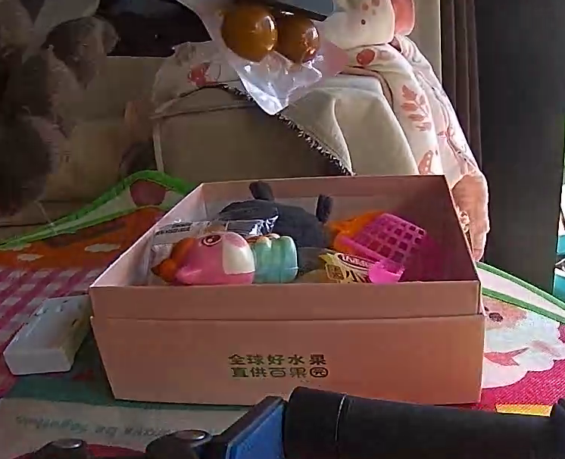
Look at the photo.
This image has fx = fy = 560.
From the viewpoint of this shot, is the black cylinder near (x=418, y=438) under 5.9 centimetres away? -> nope
